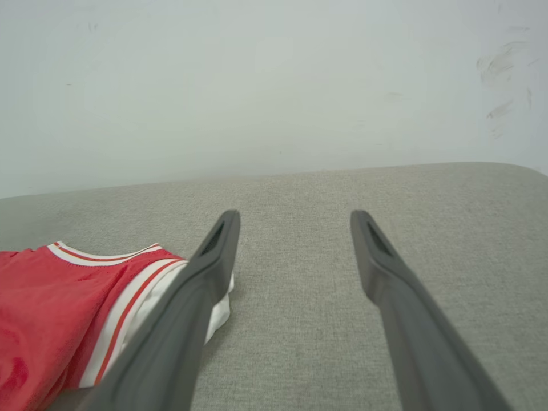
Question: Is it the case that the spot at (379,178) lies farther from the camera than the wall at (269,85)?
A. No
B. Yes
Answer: A. No

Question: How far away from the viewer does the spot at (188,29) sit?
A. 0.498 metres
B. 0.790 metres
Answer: A. 0.498 metres

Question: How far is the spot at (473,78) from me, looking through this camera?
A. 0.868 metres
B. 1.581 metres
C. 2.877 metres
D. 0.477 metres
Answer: D. 0.477 metres

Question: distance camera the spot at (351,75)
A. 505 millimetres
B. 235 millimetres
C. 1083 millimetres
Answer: A. 505 millimetres

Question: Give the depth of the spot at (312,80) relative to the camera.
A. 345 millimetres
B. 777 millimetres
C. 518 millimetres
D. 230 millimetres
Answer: C. 518 millimetres

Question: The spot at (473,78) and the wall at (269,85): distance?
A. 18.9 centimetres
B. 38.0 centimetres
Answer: B. 38.0 centimetres

